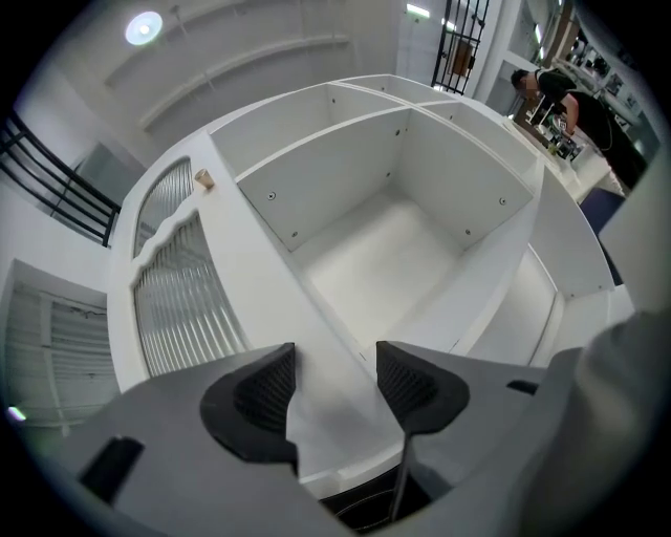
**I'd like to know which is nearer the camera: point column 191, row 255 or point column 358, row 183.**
point column 191, row 255

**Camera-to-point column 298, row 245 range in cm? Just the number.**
41.6

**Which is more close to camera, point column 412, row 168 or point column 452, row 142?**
point column 452, row 142

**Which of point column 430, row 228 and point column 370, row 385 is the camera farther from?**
point column 430, row 228

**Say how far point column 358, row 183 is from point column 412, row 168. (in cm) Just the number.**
16.5

